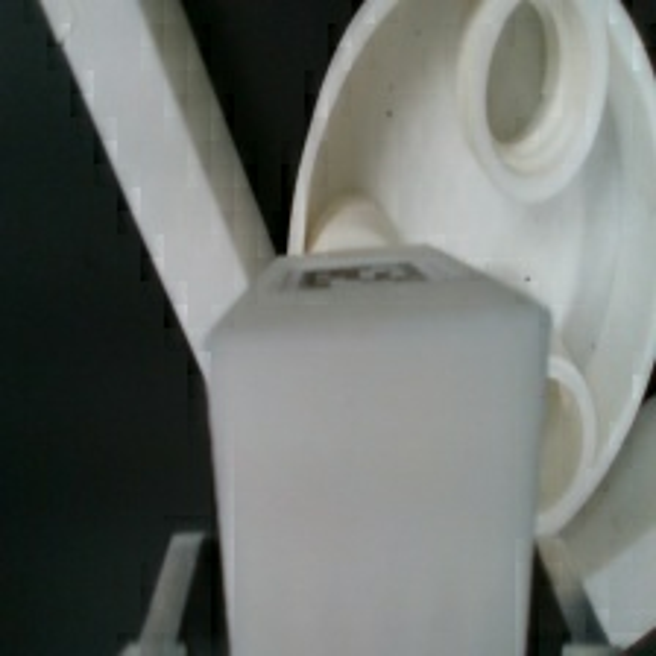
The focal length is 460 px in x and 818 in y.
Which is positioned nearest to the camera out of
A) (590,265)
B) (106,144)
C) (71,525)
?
(106,144)

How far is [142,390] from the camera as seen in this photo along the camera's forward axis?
0.570 feet

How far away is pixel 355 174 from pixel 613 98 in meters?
0.074

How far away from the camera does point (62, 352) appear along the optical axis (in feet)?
0.563

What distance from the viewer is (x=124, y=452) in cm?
17.9

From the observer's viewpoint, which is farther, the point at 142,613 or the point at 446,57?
the point at 142,613

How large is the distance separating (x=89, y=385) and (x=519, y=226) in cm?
15.6

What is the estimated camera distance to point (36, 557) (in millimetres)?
191

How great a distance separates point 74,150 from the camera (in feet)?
0.514

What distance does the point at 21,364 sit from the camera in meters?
0.173

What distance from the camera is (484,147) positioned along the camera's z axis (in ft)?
0.428

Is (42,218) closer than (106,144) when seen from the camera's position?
No

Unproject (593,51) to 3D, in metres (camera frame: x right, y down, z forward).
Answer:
(0.066, -0.039, 0.119)

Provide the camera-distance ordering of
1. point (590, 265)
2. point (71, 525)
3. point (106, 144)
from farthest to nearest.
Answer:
1. point (71, 525)
2. point (590, 265)
3. point (106, 144)

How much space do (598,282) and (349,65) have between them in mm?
87

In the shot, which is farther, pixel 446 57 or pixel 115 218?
pixel 115 218

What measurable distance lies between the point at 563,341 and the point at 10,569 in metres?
0.220

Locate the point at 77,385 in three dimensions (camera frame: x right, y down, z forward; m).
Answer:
(-0.096, 0.013, 0.174)

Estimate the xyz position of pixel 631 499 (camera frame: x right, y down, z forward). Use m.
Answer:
(0.092, 0.031, 0.143)

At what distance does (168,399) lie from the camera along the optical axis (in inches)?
6.85

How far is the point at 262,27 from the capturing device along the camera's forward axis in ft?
0.481

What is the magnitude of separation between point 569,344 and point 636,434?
0.029 meters
